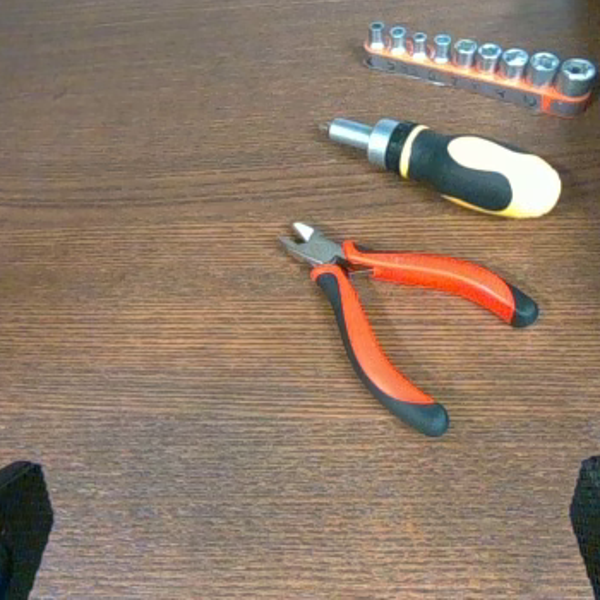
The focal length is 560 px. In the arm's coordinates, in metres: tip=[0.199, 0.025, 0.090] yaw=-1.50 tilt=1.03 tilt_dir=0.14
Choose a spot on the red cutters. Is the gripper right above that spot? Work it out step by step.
Red cutters: at (360, 338)
Spot straight below the gripper: (348, 566)
Offset right in the image ~ 0.007 m
Offset up in the image ~ 0.077 m
Image right, in the arm's axes = (cos(yaw), sin(yaw)) = (cos(-1.50), sin(-1.50)) = (0.071, -0.997)
Image up, in the arm's axes = (-sin(yaw), cos(yaw)) = (0.997, 0.071)
Move = offset right * image right + offset up * image up = 0.007 * (0.071, -0.997) + 0.077 * (0.997, 0.071) = (0.077, -0.002) m
Goal = tip + move = (0.199, 0.025) + (0.077, -0.002) = (0.276, 0.023) m
Distance to move = sqrt(0.077**2 + (-0.002)**2) = 0.077 m
Lined up (within 0.02 m)? 0.077 >= 0.02, so no
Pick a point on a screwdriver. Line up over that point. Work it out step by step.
Screwdriver: at (462, 163)
Spot straight below the gripper: (348, 566)
Offset right in the image ~ 0.054 m
Offset up in the image ~ 0.149 m
Image right, in the arm's axes = (cos(yaw), sin(yaw)) = (cos(-1.50), sin(-1.50)) = (0.071, -0.997)
Image up, in the arm's axes = (-sin(yaw), cos(yaw)) = (0.997, 0.071)
Move = offset right * image right + offset up * image up = 0.054 * (0.071, -0.997) + 0.149 * (0.997, 0.071) = (0.152, -0.043) m
Goal = tip + move = (0.199, 0.025) + (0.152, -0.043) = (0.351, -0.018) m
Distance to move = sqrt(0.152**2 + (-0.043)**2) = 0.158 m
Already lined up (within 0.02 m)? 0.158 >= 0.02, so no
